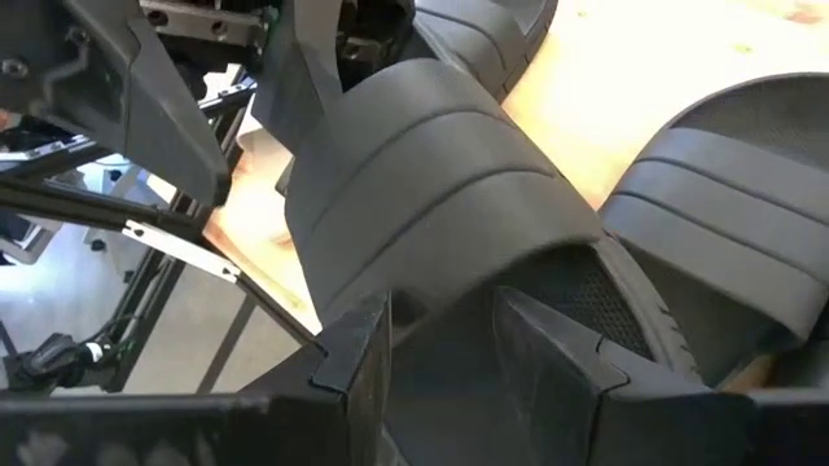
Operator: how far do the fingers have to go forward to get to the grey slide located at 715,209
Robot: Roughly 69 millimetres.
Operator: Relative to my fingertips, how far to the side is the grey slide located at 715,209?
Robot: 115 millimetres right.
